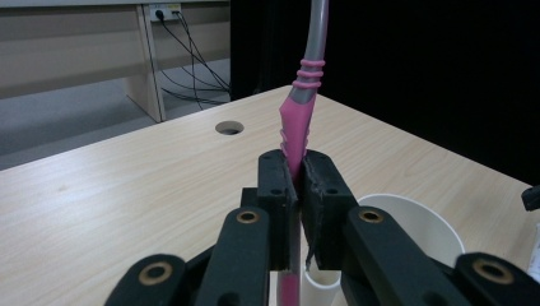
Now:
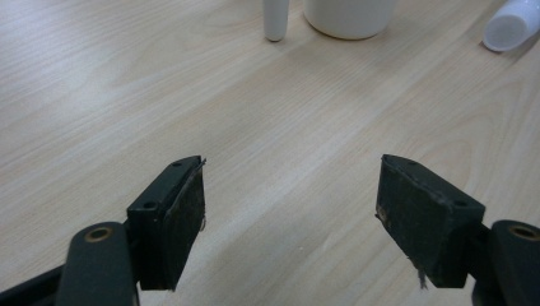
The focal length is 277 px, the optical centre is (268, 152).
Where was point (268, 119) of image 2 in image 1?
out of view
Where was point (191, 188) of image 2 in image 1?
on the gripper
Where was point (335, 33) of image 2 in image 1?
out of view
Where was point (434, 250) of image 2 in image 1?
on the gripper
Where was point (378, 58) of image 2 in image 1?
out of view
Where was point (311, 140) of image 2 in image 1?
out of view
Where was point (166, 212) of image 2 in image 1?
on the gripper
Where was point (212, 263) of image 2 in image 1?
out of view
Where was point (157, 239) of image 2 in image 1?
on the gripper
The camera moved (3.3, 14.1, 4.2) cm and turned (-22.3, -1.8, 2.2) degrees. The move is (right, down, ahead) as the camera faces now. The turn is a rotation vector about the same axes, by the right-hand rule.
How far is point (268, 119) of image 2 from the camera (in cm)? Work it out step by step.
In image 1: out of view, so can't triangulate
Depth: about 17.0 cm
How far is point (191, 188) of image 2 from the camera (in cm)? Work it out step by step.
In image 1: it moves with the camera, so can't triangulate
Depth: about 8.3 cm
